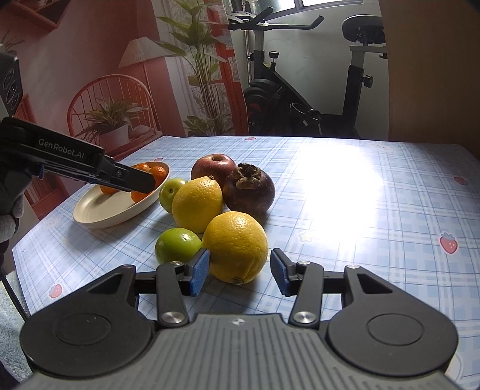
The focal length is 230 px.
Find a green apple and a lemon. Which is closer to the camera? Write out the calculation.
Green apple: at (165, 203), depth: about 27.4 cm
Lemon: at (235, 240), depth: about 14.7 cm
Depths: 14.7 < 27.4
Closer to the camera: lemon
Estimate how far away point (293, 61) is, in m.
1.18
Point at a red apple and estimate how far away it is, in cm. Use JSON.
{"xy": [219, 165], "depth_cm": 27.5}
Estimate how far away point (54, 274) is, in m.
0.23
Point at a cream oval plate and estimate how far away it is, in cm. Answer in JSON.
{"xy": [97, 210], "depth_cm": 34.8}
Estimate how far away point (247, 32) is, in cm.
127.7
